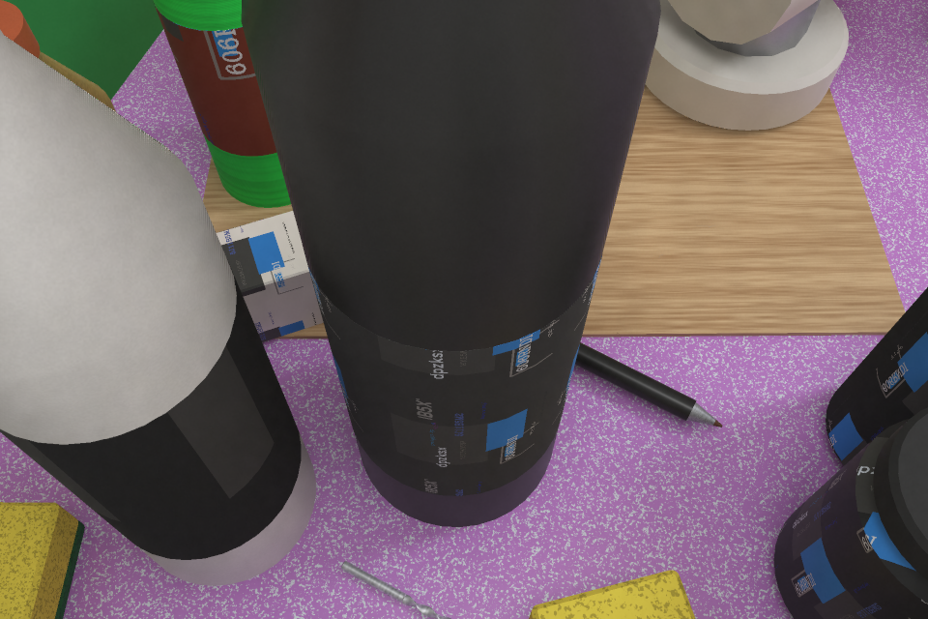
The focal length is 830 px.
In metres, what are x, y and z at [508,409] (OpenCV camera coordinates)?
(0.014, 0.031, 0.257)

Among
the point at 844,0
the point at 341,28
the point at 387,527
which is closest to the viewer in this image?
the point at 341,28

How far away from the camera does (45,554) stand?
0.317m

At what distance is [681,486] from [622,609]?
0.078 meters

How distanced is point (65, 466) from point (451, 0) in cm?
16.5

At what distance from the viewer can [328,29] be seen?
147mm

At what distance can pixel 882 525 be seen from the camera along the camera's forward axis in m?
0.259

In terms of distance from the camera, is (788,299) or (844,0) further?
(844,0)

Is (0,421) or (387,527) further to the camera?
(387,527)

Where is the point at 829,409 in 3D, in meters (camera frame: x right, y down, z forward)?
(0.163, 0.044, 0.368)

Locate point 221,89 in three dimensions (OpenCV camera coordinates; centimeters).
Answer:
(-10.7, -9.7, 36.5)

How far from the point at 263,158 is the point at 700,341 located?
22.9 cm

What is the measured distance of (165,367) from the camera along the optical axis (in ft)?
0.662

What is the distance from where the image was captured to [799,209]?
43.7cm

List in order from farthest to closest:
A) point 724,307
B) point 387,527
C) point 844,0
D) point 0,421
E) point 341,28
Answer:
point 844,0 > point 724,307 > point 387,527 > point 0,421 > point 341,28

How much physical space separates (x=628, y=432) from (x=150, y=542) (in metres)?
0.204

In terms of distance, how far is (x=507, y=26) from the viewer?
0.467 ft

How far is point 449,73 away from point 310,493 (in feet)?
0.792

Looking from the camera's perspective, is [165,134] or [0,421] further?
[165,134]

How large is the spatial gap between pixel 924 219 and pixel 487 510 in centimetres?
28.5

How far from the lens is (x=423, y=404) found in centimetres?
24.9

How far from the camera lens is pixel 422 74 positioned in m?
0.145

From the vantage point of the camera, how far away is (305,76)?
0.506 feet
